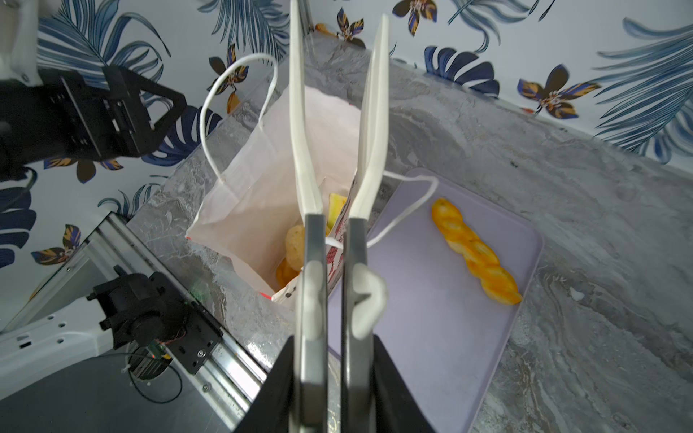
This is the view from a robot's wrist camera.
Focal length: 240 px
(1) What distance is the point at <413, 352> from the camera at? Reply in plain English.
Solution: From the viewpoint of this photo, the point at <413, 352> is 401 mm away.
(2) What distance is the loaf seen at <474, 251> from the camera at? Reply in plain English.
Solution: From the viewpoint of this photo, the loaf seen at <474, 251> is 425 mm away.
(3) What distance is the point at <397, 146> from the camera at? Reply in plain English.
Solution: From the viewpoint of this photo, the point at <397, 146> is 559 mm away.
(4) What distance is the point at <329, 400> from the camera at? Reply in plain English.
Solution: From the viewpoint of this photo, the point at <329, 400> is 393 mm away.
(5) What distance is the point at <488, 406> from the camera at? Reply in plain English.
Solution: From the viewpoint of this photo, the point at <488, 406> is 366 mm away.
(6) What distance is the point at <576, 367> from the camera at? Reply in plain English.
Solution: From the viewpoint of this photo, the point at <576, 367> is 371 mm away.
